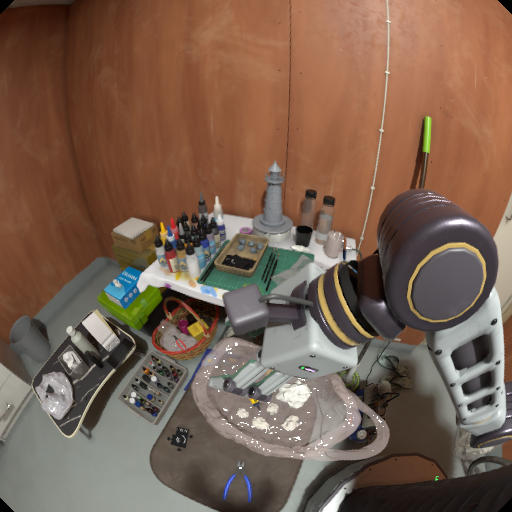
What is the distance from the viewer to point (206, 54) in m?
0.510

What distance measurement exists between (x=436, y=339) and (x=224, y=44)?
0.909m

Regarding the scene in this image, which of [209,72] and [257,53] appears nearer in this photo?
[257,53]

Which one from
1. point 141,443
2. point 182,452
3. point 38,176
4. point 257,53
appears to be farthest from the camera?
point 38,176

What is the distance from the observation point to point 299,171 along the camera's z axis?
0.687 metres

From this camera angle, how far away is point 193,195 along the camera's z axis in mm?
904

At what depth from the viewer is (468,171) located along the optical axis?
0.422m

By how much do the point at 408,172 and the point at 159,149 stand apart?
1009 mm

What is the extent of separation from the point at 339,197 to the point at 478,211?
0.586 metres

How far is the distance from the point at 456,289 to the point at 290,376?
0.156 metres

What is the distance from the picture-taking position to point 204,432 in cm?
42.6

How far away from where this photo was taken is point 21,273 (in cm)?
81.5

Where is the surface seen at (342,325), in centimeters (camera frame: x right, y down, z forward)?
(5.4, 4.3, 12.0)

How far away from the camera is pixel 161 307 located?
114.1cm

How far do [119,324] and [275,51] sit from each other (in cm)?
164.3

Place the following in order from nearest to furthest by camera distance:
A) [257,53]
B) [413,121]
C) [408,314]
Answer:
[408,314] < [413,121] < [257,53]

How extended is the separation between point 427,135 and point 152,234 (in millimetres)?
1275

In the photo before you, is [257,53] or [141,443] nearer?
[257,53]

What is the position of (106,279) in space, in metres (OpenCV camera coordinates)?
(-1.283, 0.202, 1.500)

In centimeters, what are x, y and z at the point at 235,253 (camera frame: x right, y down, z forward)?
(-6.3, -0.8, 65.0)

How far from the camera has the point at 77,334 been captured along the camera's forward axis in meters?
0.591

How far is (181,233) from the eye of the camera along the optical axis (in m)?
0.584

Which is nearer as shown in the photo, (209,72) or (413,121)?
(413,121)
